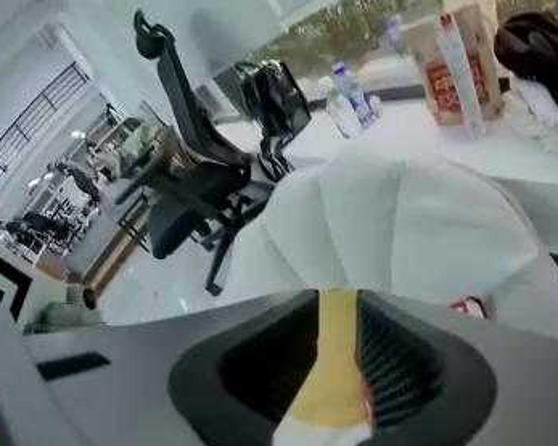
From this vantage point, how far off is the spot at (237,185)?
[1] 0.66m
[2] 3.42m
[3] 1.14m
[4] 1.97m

3

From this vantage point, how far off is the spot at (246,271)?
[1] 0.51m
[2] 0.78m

2

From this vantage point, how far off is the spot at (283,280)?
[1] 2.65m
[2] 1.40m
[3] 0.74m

3

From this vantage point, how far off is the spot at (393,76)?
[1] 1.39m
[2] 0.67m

2

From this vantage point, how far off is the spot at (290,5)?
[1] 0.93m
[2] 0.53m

2

